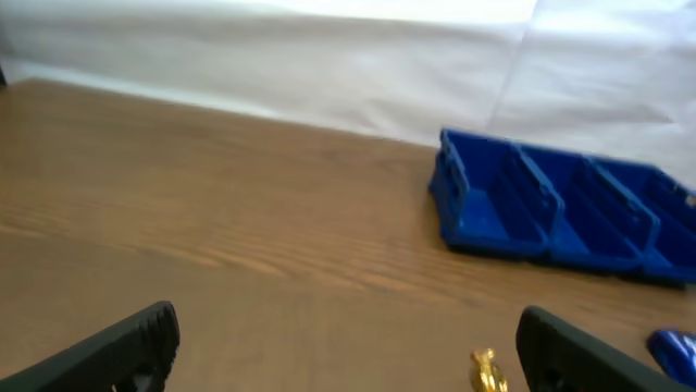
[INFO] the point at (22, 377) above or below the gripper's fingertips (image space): Below.
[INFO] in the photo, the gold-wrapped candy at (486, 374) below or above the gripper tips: Below.
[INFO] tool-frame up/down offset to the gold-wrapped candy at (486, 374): 15.7 cm down.
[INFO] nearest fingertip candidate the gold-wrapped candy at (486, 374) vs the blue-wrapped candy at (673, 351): The gold-wrapped candy.
